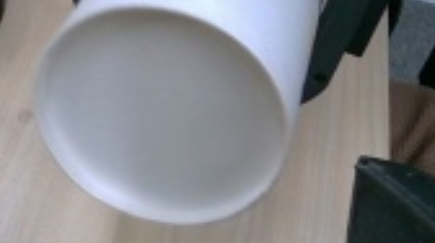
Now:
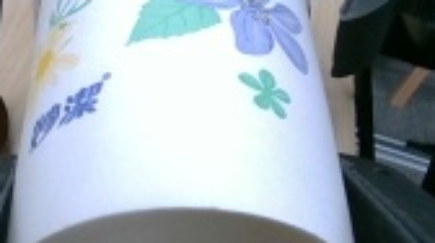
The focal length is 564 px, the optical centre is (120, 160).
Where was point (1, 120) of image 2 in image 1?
out of view
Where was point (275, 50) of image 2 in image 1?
moved
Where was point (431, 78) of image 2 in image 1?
out of view
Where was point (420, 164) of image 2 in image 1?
out of view
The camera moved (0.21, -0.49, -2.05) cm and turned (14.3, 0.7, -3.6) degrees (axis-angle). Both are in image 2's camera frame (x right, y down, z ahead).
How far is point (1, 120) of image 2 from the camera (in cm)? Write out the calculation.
Same point in image 1: out of view, so can't triangulate
Depth by eye ≈ 27.9 cm
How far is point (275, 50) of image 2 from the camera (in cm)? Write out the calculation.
Same point in image 1: it moved, so can't triangulate
Depth by eye ≈ 7.9 cm
